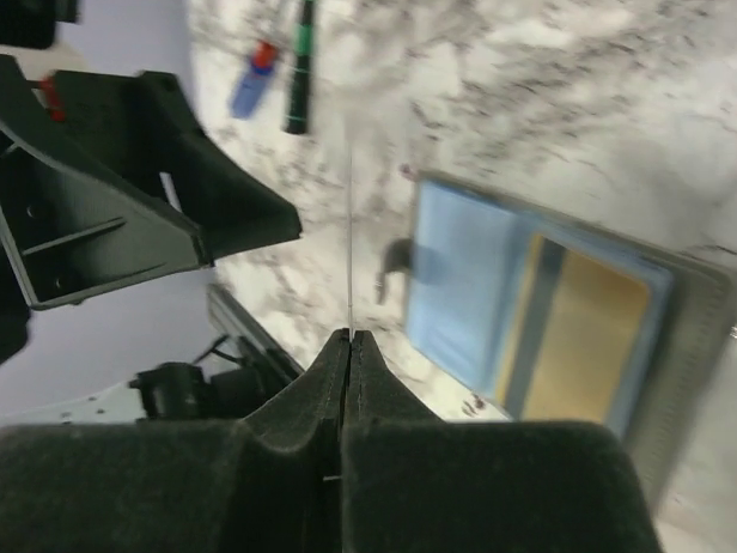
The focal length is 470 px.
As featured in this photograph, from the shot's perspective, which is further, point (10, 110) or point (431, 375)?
point (431, 375)

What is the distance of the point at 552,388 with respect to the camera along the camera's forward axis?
18.9cm

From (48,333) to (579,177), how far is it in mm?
782

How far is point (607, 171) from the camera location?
0.553 ft

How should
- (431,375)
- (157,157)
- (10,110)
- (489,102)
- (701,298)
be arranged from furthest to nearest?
(431,375) → (157,157) → (489,102) → (10,110) → (701,298)

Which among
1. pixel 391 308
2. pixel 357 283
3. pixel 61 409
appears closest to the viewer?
pixel 391 308

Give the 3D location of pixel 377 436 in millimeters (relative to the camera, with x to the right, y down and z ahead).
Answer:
(1, 11, 33)

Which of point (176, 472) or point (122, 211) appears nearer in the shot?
point (176, 472)

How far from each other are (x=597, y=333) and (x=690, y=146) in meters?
0.067

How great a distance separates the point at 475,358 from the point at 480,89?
0.128 metres

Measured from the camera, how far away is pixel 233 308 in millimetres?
706

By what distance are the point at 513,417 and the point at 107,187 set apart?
19.2 cm

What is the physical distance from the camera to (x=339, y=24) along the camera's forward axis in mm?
310

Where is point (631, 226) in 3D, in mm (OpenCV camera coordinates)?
(93, -18, 164)

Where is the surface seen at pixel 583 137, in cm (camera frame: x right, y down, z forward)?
(8.1, -5.2, 17.4)

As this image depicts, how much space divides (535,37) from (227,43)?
0.429 meters

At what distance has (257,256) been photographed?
21.71 inches

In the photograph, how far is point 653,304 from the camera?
14.5 cm

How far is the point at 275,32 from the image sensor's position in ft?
1.315

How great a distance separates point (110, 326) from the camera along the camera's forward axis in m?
0.752

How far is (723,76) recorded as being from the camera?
0.438 ft

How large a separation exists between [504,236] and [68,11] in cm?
23.1

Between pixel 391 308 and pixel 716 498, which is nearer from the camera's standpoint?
pixel 716 498
